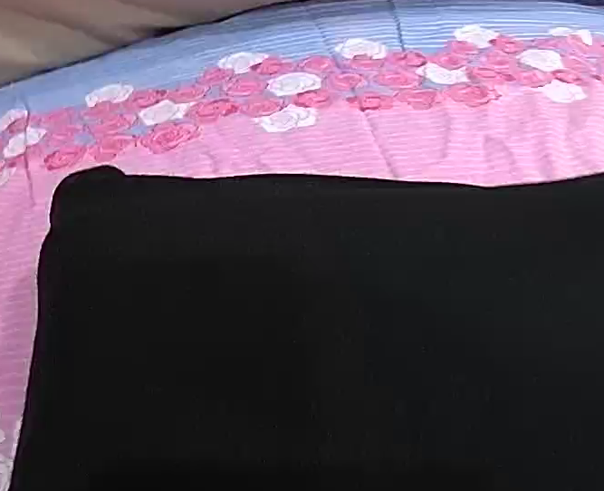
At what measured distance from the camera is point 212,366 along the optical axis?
14.4 centimetres

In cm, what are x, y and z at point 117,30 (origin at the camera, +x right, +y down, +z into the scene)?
(-15.6, -20.0, 45.5)

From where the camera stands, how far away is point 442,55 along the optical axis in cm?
40.6

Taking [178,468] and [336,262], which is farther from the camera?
[336,262]

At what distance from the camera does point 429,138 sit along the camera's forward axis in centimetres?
30.7

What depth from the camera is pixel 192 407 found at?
0.441 ft

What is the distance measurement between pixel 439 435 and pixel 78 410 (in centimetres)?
9.5

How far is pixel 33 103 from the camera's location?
418 mm

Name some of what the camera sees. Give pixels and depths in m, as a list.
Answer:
- black pants (399,472): 0.123 m

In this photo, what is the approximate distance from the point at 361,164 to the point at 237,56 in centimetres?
19.5

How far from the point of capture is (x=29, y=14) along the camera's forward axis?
41.4 cm

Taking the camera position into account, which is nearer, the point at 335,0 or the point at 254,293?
the point at 254,293

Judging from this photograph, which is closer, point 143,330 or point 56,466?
point 56,466

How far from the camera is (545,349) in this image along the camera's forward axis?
0.499 ft

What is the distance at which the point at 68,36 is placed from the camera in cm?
44.7

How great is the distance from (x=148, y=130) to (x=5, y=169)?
10.0 centimetres

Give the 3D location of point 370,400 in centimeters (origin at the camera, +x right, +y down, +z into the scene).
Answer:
(1.8, 3.9, 13.7)

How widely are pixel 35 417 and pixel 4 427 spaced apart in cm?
5.8
